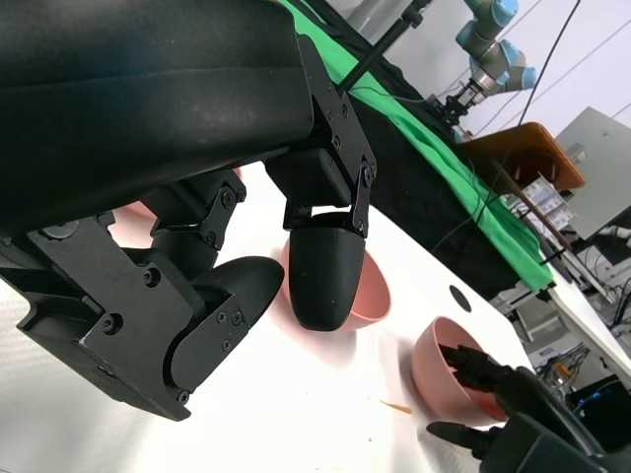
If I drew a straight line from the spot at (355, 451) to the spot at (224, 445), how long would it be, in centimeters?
11.3 cm

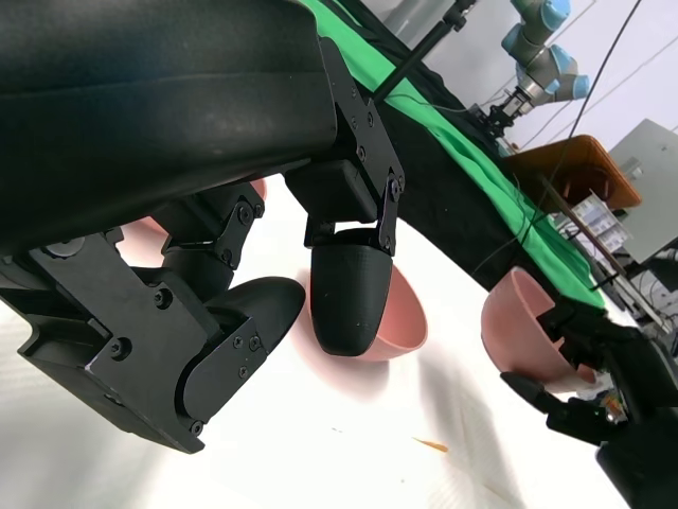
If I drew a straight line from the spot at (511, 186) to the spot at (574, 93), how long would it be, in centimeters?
52.9 cm

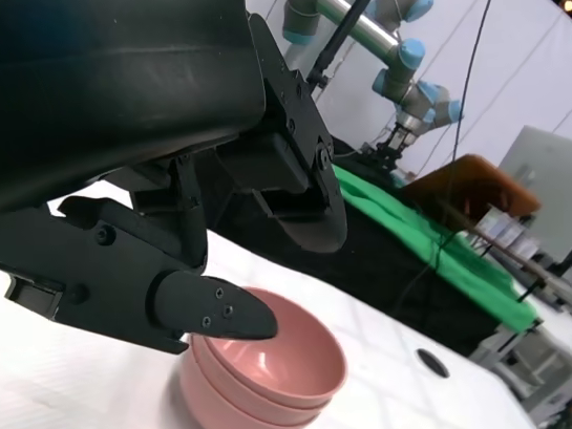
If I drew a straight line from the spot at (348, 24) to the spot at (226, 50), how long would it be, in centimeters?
84.1 cm

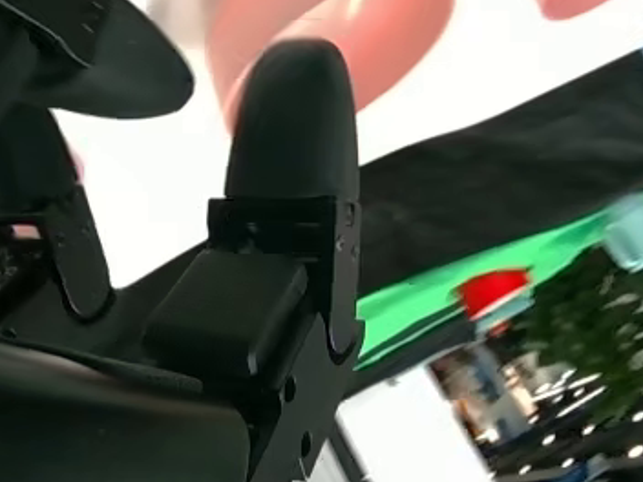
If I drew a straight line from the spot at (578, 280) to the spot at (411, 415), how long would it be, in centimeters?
200.1 cm

